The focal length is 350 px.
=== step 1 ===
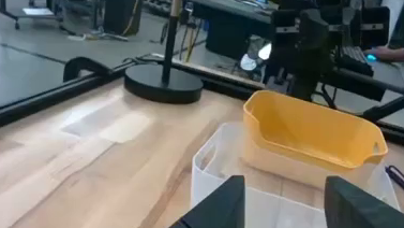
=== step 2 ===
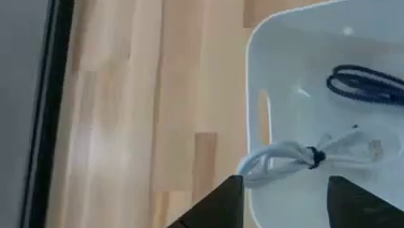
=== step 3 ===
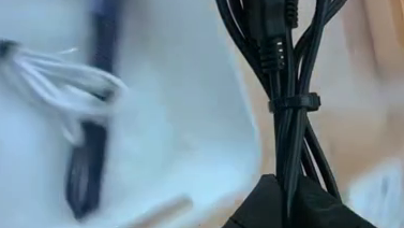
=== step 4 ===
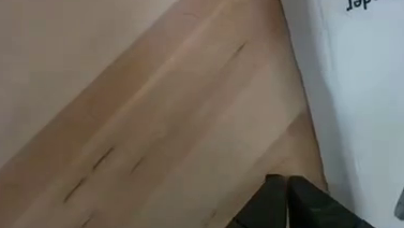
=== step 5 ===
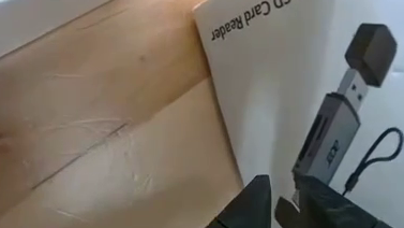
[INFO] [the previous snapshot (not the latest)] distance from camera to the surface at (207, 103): 8.6 centimetres
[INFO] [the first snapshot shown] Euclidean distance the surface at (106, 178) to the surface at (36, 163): 7.7 centimetres
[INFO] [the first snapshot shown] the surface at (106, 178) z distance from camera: 40.5 centimetres
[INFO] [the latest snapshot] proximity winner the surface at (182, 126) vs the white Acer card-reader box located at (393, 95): The white Acer card-reader box located at (393, 95)
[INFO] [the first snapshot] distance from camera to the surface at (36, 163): 41.0 centimetres
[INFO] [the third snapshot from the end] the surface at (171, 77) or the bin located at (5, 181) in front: The bin located at (5, 181)
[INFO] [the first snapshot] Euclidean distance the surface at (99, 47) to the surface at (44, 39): 41.7 centimetres
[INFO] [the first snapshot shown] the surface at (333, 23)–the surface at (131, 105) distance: 34.4 centimetres
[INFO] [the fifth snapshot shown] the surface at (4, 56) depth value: 10.6 centimetres
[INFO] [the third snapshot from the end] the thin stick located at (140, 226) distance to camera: 23.5 centimetres
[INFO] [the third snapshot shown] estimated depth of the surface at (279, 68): 9.7 centimetres
